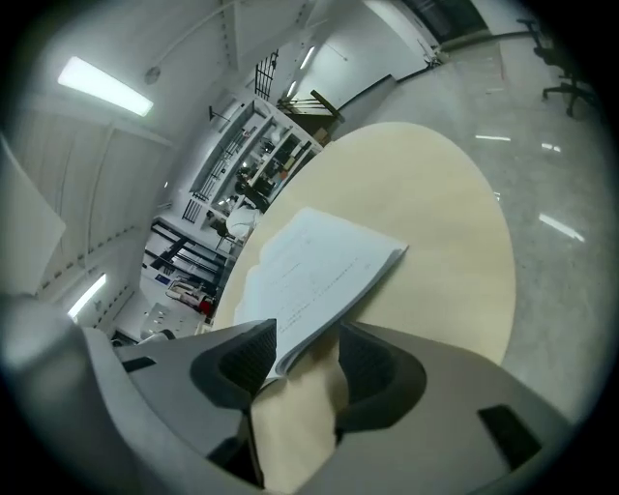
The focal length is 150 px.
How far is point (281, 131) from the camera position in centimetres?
155.8
